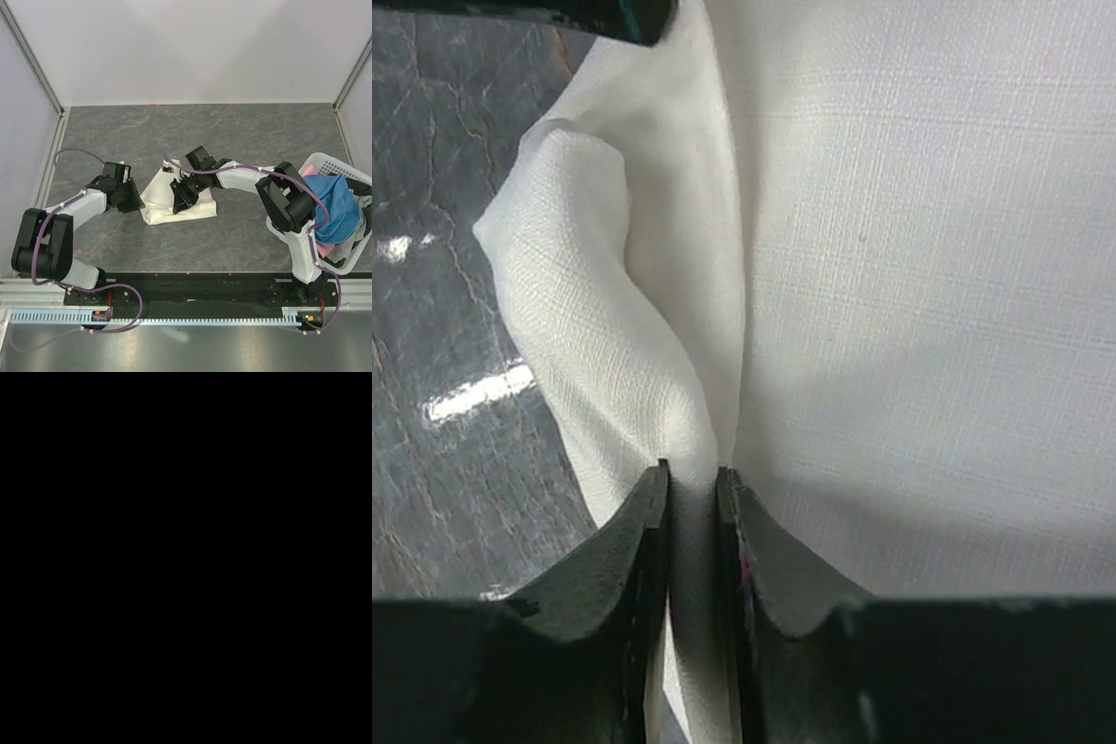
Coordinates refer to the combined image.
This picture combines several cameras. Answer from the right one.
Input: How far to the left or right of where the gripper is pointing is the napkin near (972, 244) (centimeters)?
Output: Roughly 5.6 cm right for the napkin near (972, 244).
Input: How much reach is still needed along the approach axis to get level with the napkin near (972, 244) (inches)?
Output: Around 1.0 in to go.
